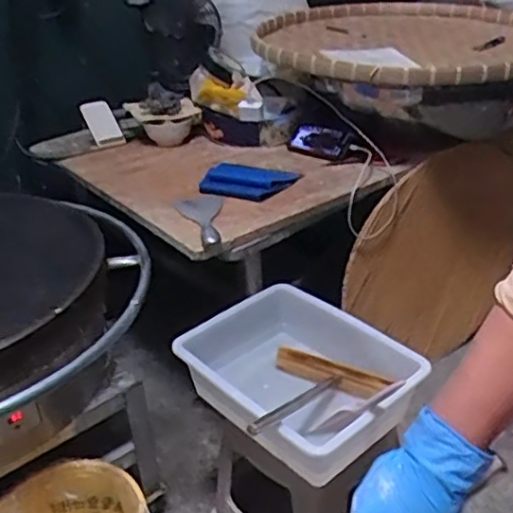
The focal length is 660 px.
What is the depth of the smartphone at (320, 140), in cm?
148.4
